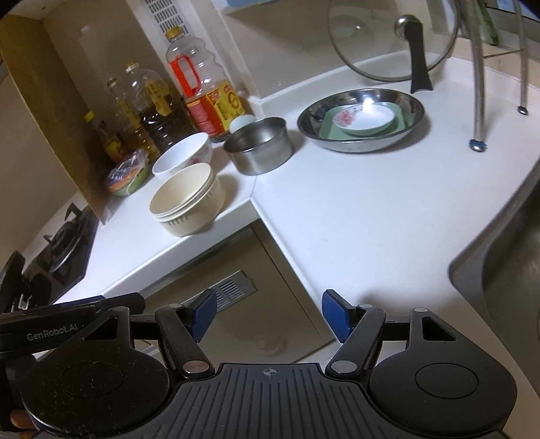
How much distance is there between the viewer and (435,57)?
0.414 metres

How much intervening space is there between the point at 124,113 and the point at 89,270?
42.8 centimetres

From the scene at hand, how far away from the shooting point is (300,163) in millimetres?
368

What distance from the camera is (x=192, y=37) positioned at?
1.284 feet

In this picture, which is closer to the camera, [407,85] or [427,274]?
[427,274]

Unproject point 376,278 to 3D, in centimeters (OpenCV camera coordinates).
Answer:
(9.5, 4.0, 21.0)

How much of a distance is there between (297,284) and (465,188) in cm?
40.5

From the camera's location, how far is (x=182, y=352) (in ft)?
0.206

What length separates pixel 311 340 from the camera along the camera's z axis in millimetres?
816

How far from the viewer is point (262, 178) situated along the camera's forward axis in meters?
0.379

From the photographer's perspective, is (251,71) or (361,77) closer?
(251,71)

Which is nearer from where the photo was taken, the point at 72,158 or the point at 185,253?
the point at 185,253

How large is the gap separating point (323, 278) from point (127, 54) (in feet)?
2.743

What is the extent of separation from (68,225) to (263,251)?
0.544 metres

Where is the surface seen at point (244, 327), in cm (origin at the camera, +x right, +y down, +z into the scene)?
(-6.4, 23.3, 59.5)

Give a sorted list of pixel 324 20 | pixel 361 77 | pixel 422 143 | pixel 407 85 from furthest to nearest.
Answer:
pixel 361 77 > pixel 407 85 > pixel 324 20 > pixel 422 143

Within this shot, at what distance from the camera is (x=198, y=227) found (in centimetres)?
34.2

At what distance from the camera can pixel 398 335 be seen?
78 millimetres

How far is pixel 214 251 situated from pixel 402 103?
40.3 cm

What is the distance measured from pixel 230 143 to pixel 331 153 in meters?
0.174

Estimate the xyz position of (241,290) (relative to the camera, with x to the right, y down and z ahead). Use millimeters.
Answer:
(-59, 114, 498)

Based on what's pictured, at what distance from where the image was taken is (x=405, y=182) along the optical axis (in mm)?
269

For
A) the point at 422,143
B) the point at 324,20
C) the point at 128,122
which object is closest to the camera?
the point at 422,143
